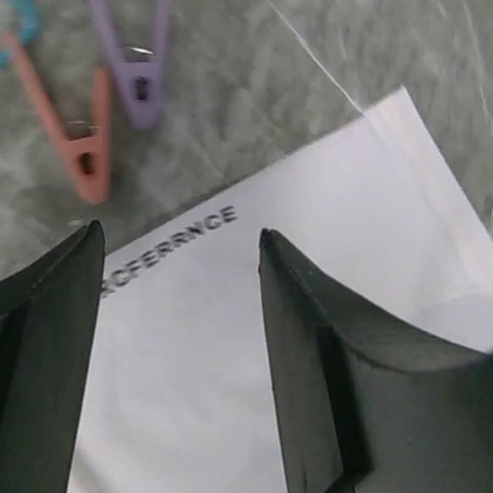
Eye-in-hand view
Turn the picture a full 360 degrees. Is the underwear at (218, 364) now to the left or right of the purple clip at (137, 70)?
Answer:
Right.
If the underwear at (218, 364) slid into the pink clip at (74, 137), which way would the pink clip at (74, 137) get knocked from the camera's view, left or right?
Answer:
Left.
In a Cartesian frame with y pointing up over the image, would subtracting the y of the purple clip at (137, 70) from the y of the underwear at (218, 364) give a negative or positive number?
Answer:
Negative.
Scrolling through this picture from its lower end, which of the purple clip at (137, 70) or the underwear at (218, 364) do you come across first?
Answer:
The underwear.
